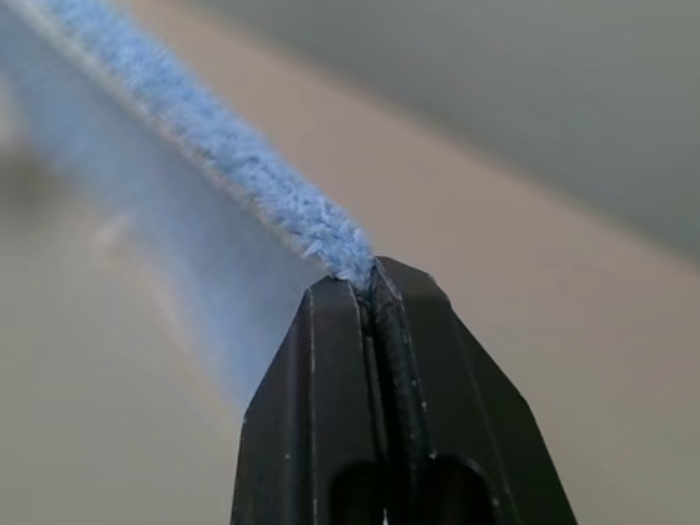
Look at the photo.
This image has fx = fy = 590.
**Determine whether the spot at pixel (302, 252) or the spot at pixel (366, 333) is closer to the camera. Reply in plain English.**
Depth-wise, of the spot at pixel (302, 252) and the spot at pixel (366, 333), the nearer is the spot at pixel (366, 333).

**Tell me the distance from the camera to the spot at pixel (317, 385). (in inches) Reply in plain English.**
Measured from the camera, the spot at pixel (317, 385) is 2.6 inches away.

**Of the two, the spot at pixel (344, 253) and the spot at pixel (358, 387), which one is farther back? Reply in plain English.**
Checking the spot at pixel (344, 253) against the spot at pixel (358, 387), the farther from the camera turns out to be the spot at pixel (344, 253).

